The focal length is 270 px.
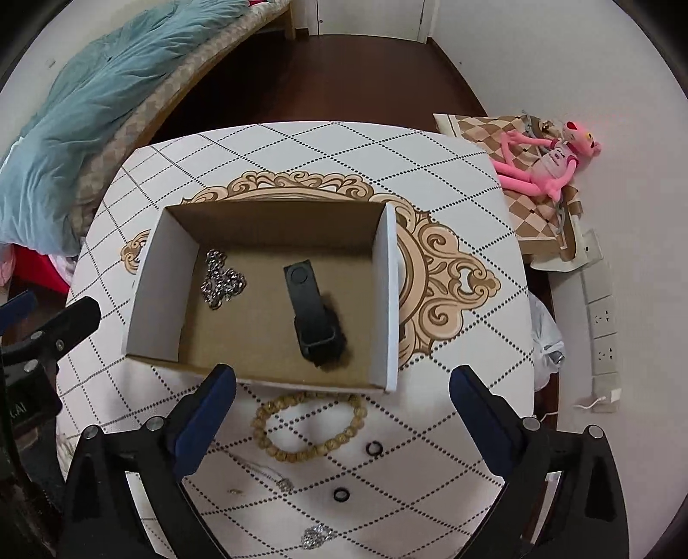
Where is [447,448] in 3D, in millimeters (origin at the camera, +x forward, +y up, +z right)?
(182, -131, 89)

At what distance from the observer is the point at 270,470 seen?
176mm

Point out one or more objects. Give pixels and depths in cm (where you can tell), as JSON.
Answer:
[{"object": "open cardboard box", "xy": [164, 267], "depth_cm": 17.9}, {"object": "patterned table", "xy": [452, 181], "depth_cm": 26.7}, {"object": "wooden bead bracelet", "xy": [310, 426]}, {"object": "pink plush toy", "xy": [546, 164], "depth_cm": 46.5}, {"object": "thin necklace", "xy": [275, 475]}, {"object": "silver chain", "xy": [222, 280]}]

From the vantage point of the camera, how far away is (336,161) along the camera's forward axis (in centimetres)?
27.1

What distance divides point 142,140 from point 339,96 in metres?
0.925

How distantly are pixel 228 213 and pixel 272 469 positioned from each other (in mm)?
207

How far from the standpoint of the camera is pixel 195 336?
0.208 m

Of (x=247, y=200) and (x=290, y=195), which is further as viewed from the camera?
(x=290, y=195)

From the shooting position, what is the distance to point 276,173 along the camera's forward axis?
266 mm

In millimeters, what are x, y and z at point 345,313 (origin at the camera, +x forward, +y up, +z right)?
(216, -17, 3)

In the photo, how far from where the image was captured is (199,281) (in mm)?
223

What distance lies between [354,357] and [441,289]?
0.098m

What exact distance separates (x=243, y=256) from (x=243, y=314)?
2.18 inches

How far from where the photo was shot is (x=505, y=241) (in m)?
0.243

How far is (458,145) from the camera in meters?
0.288

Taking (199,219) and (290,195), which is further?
(290,195)

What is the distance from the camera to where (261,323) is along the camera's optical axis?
21.3 centimetres

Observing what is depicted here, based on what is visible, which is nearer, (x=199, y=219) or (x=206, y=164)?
(x=199, y=219)
